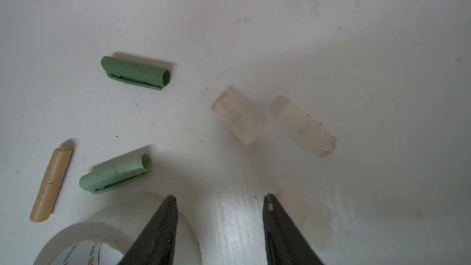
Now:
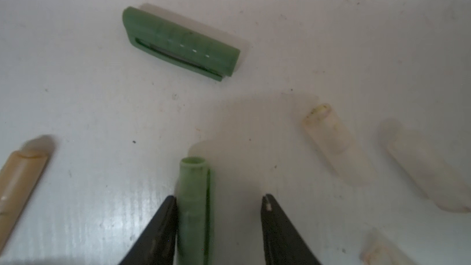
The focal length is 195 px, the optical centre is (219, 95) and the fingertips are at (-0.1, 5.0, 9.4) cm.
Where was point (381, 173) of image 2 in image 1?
[274, 136]
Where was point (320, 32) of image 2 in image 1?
[221, 46]
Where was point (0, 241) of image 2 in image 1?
[52, 199]
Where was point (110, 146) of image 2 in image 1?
[104, 140]
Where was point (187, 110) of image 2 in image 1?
[144, 112]
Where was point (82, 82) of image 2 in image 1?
[86, 105]
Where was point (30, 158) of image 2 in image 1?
[63, 150]
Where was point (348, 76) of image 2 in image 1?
[243, 71]
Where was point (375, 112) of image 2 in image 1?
[265, 93]
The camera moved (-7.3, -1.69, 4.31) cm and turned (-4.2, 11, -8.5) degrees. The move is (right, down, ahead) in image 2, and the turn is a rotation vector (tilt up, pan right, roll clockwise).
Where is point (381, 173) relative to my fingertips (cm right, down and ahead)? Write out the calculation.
In image 1: (274, 136)
Lens distortion: small
Corrected for the turn = (274, 136) rotated by (4.2, -11, 8.5) degrees = (230, 125)
Shift in x = 230 − 381 = -151 px
Pixels from centre = 230 − 219 = 11 px
Depth = (focal length × move right − pixels from centre × move ahead) / shift = (195 × (-7.3) − 11 × 4.31) / (-151) = (-1423.5 − 47.41) / (-151) = -1470.91 / (-151) = 9.7 cm
Right of the camera ≈ 8.1 cm
Down from the camera ≈ 3.7 cm
From the fingertips = (right, down, depth) − fingertips = (8.1, 3.7, 9.7) − (-0.1, 5.0, 9.4) = (8.2, -1.3, 0.3) cm
Between the fingers? no
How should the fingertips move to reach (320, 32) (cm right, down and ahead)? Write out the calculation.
In image 1: (221, 46)
Lens distortion: small
Corrected for the turn = (221, 46) rotated by (4.2, -11, 8.5) degrees = (192, 28)
Shift in x = 192 − 320 = -128 px
Pixels from centre = 192 − 219 = -27 px
Depth = (focal length × move right − pixels from centre × move ahead) / shift = (195 × (-7.3) − (-27) × 4.31) / (-128) = (-1423.5 − (-116.37)) / (-128) = -1307.13 / (-128) = 10.2 cm
Right of the camera ≈ 5.2 cm
Down from the camera ≈ -3.1 cm
From the fingertips = (right, down, depth) − fingertips = (5.2, -3.1, 10.2) − (-0.1, 5.0, 9.4) = (5.3, -8.1, 0.8) cm
Between the fingers? no
